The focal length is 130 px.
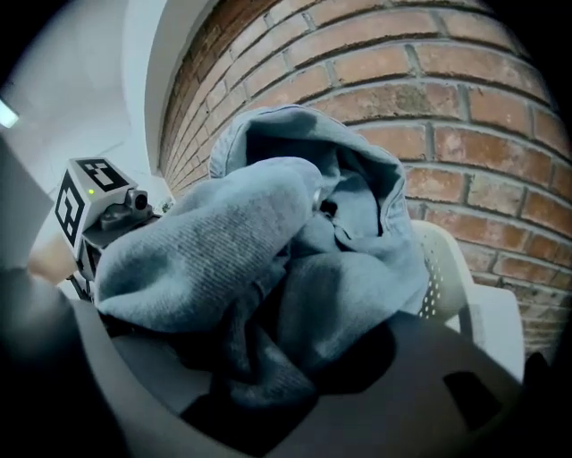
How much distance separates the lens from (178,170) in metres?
0.82

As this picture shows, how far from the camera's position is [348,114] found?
0.485 ft

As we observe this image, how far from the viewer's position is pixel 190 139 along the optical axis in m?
0.47

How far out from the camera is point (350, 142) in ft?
0.38

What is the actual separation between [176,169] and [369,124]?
3.926 feet

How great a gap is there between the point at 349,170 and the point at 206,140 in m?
0.50

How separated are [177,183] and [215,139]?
3.339 feet

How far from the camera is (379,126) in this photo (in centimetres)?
13.3

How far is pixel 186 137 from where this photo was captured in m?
0.48

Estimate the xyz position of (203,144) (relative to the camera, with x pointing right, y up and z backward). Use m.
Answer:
(-0.293, 0.322, -0.428)

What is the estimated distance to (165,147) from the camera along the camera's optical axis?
0.77m

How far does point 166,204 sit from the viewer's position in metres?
1.16

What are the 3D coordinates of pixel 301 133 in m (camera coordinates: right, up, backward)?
(0.020, 0.091, -0.113)

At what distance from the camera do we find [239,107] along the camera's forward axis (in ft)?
0.81

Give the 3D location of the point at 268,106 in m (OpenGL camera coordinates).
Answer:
(-0.022, 0.238, -0.209)
